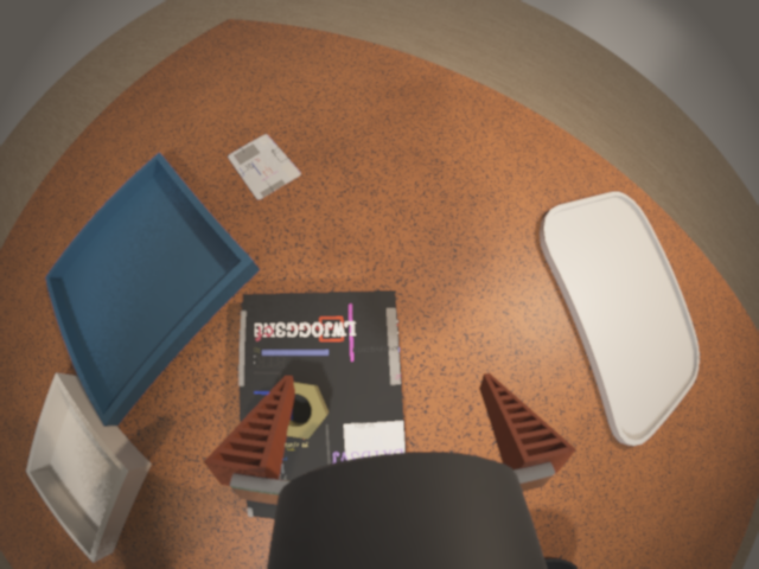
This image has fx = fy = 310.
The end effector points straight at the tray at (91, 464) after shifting 12 inches to the left and 6 inches down.
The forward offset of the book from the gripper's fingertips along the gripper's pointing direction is 3 inches.
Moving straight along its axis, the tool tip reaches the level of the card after 9 inches.
